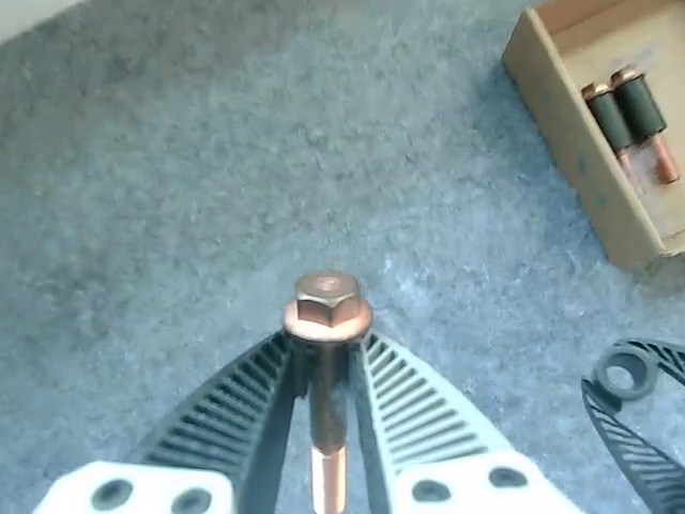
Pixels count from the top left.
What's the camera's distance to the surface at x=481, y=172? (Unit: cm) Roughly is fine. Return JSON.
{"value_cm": 30}

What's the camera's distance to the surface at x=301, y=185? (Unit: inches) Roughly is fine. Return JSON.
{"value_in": 12}

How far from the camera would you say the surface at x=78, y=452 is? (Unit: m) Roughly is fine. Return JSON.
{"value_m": 0.31}

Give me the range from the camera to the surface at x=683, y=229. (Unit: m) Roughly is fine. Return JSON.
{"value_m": 0.28}

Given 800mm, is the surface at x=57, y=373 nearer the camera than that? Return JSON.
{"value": true}

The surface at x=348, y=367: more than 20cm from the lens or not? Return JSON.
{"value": false}

